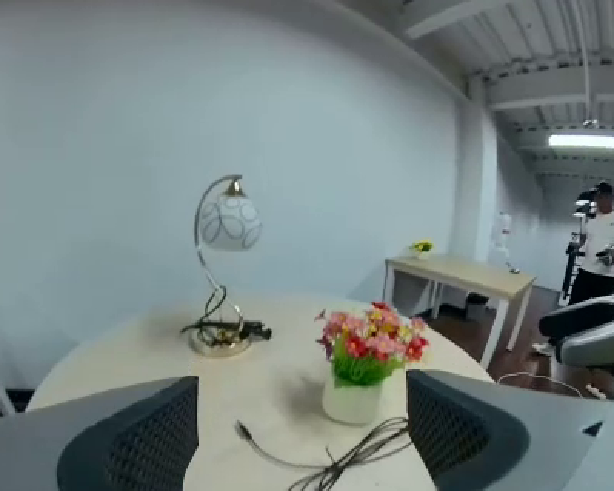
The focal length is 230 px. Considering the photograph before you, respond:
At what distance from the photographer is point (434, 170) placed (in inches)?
82.31

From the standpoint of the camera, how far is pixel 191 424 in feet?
0.239

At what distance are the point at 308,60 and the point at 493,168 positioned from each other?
2.541 metres

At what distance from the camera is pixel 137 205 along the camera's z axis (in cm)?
96.3

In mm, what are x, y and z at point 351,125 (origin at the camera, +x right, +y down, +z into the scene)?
(304, -827, 1495)

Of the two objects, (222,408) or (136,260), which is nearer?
(222,408)

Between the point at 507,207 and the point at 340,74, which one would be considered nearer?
the point at 340,74

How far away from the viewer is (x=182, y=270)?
44.06 inches

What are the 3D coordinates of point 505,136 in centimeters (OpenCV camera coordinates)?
(322.8, -183.7, 294.9)

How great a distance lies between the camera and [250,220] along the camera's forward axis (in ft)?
1.454

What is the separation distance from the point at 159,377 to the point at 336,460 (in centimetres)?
36.8

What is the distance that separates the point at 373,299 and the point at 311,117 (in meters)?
1.478

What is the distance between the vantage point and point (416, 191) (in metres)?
1.972

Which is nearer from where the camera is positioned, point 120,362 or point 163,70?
point 120,362

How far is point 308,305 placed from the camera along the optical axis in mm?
833

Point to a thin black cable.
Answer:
(347, 460)

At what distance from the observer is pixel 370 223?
68.21 inches

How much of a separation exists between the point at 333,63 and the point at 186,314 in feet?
5.510
